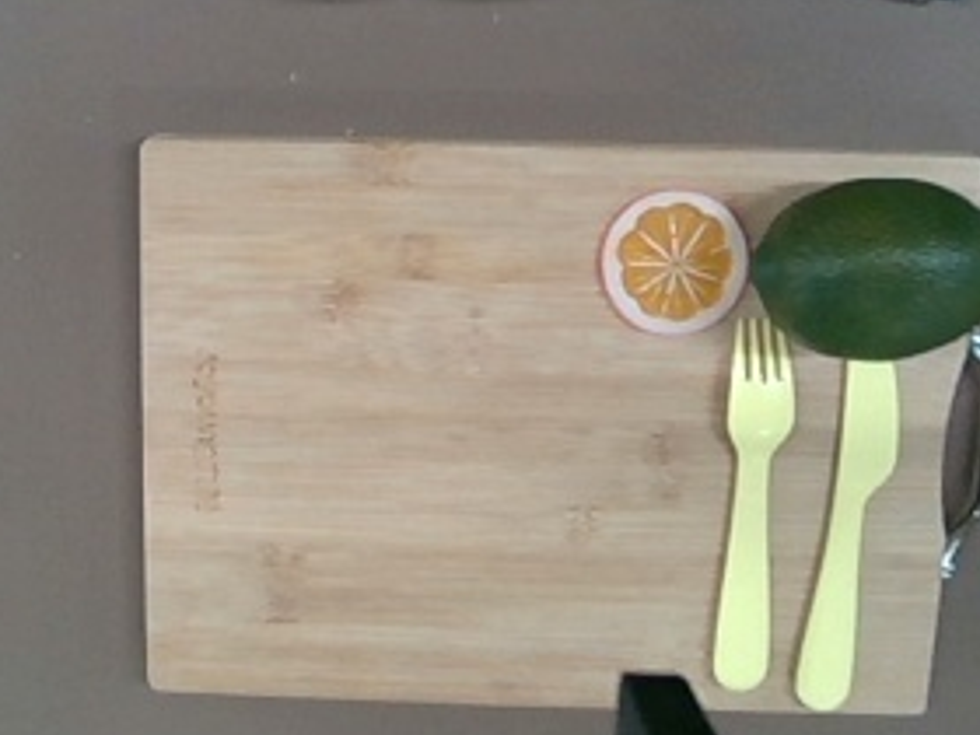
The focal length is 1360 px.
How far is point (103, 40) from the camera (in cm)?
54.6
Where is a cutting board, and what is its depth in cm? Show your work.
Pixel: (414, 418)
Edge pixels: (550, 704), (564, 147)
Size in pixels = sqrt((564 - 550)**2 + (704 - 147)**2) = 557 px
Physical size ~ 24.1 cm
Distance = focal length * physical size / size in pixels = 1360 * 24.1 / 557 = 58.8 cm
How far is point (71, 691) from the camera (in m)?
0.60
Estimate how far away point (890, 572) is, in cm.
56.0
